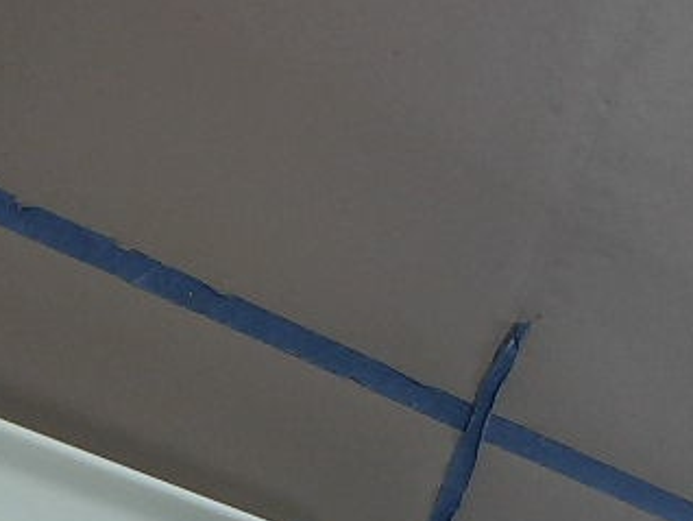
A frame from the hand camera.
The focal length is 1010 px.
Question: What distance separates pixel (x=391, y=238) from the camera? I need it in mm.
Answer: Roughly 344 mm from the viewpoint.

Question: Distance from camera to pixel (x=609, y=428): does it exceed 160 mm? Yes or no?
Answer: Yes

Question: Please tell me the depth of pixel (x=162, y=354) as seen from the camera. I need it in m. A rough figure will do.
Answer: Pixel (x=162, y=354) sits about 0.32 m away.

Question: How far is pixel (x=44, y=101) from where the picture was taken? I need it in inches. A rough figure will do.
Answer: Depth: 12 in.

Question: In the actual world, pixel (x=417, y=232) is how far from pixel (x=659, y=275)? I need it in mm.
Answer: It's about 100 mm.

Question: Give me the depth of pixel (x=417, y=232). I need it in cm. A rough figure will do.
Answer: The depth is 35 cm.

